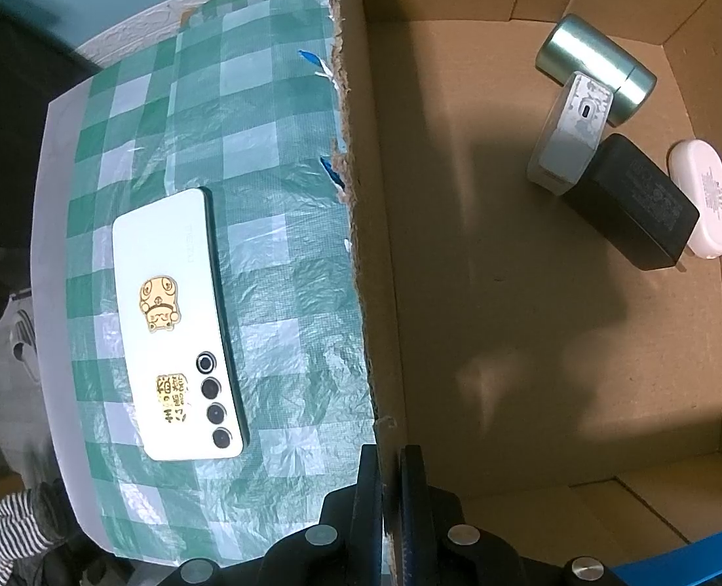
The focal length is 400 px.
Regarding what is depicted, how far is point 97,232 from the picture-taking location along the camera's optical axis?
0.770ft

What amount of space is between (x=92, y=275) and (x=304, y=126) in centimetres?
17.2

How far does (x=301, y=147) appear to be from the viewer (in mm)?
218

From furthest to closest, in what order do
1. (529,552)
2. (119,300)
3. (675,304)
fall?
(119,300), (675,304), (529,552)

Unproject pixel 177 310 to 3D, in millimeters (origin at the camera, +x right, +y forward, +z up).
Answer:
(-107, 218, -7)

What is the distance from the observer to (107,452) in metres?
0.226

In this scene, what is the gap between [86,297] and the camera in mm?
233

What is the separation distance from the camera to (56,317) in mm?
237

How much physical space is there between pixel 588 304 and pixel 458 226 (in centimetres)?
8.3

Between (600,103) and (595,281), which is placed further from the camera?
(595,281)

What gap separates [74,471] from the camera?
230 millimetres

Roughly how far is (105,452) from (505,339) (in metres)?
0.274

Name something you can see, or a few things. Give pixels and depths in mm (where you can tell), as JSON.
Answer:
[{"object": "green metal cylinder", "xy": [595, 63], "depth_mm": 164}, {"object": "white phone", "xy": [173, 325], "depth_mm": 218}, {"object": "cardboard box", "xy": [376, 276]}, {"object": "black power adapter", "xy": [631, 201], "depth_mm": 155}, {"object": "pink case", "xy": [707, 198], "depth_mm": 162}]

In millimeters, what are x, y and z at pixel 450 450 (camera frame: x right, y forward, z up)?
(47, 198, -83)

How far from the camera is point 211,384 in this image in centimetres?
21.3

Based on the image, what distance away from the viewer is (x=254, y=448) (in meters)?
0.212

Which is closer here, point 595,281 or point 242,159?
point 595,281

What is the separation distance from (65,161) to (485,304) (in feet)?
1.063
